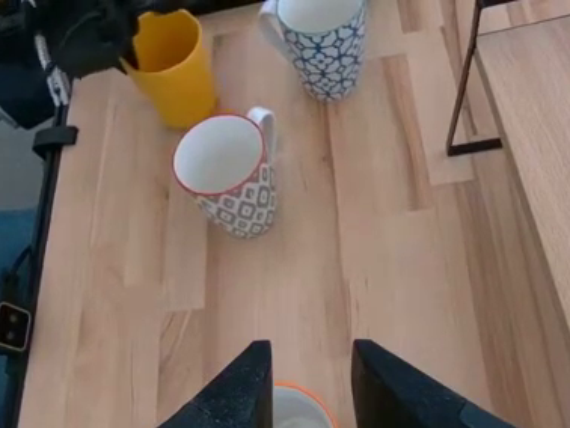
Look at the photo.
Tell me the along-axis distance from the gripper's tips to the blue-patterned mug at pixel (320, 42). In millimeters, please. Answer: 413 millimeters
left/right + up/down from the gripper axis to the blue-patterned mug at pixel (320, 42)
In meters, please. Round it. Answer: right 0.04 meters, then up 0.10 meters
